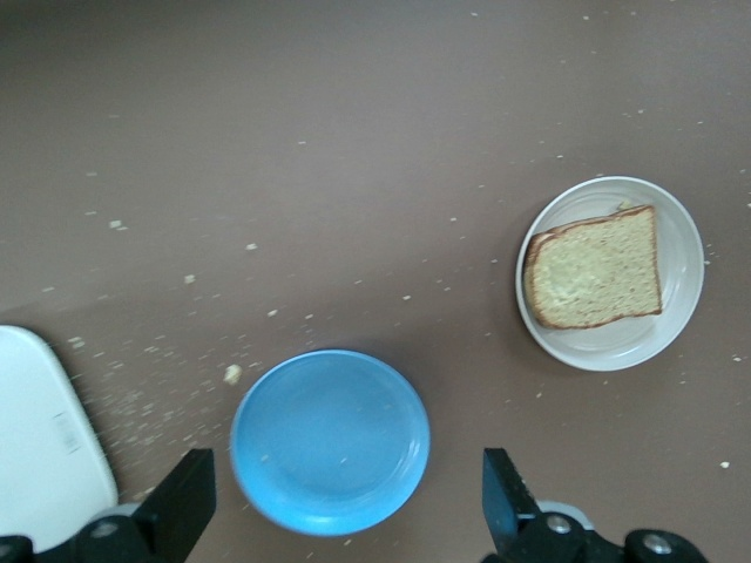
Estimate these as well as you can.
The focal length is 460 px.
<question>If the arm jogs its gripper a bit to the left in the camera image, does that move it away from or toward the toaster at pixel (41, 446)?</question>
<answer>toward</answer>
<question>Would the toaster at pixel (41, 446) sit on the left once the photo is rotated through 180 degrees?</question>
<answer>no</answer>
